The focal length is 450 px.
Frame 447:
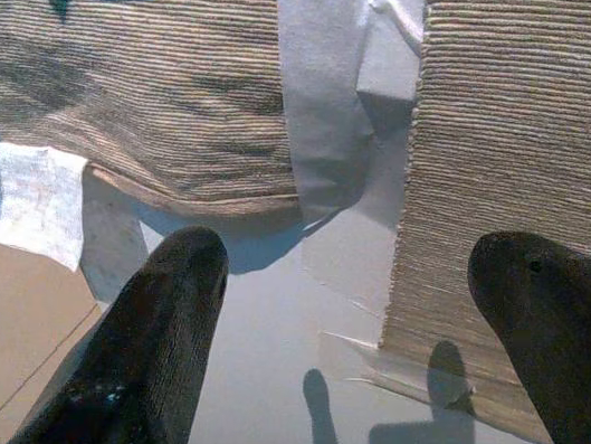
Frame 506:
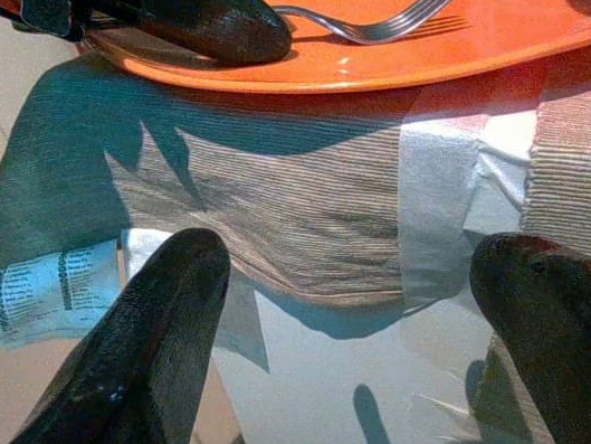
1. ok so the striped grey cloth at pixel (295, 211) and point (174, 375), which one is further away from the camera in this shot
striped grey cloth at pixel (295, 211)
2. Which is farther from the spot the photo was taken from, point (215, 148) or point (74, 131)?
point (74, 131)
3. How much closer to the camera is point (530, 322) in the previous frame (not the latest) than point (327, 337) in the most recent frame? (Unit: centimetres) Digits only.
17.4
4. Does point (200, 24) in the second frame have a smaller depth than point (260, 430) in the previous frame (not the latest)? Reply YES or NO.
YES.
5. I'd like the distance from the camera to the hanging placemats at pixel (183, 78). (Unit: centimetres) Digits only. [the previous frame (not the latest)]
13.5
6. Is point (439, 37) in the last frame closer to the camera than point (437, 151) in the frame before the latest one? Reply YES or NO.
NO.
